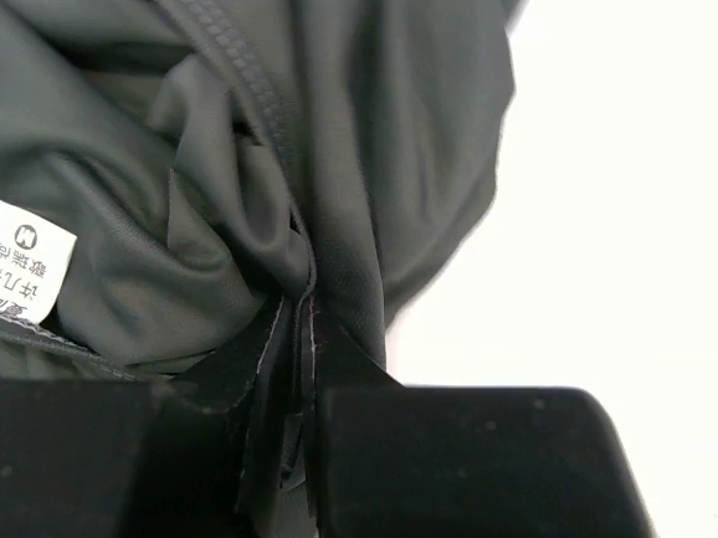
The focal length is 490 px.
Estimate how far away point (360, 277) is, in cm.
12.7
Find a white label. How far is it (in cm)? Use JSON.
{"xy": [26, 251], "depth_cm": 12.6}
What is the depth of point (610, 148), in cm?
15.1
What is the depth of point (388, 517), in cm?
3.1
